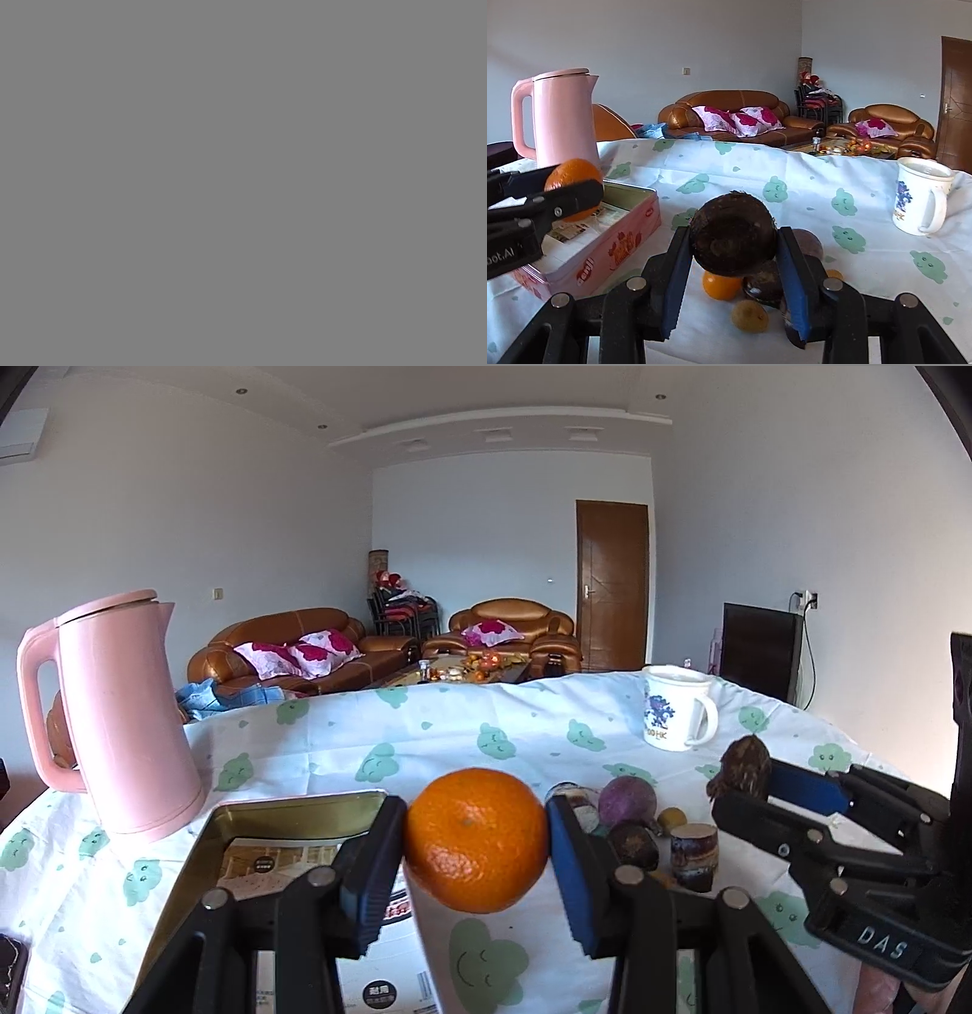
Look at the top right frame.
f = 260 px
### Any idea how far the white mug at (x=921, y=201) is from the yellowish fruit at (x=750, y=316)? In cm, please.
27.8

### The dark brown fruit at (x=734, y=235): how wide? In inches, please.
1.5

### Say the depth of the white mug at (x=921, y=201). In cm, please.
28.9

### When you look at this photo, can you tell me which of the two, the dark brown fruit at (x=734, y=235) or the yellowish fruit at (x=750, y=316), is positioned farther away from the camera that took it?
yellowish fruit

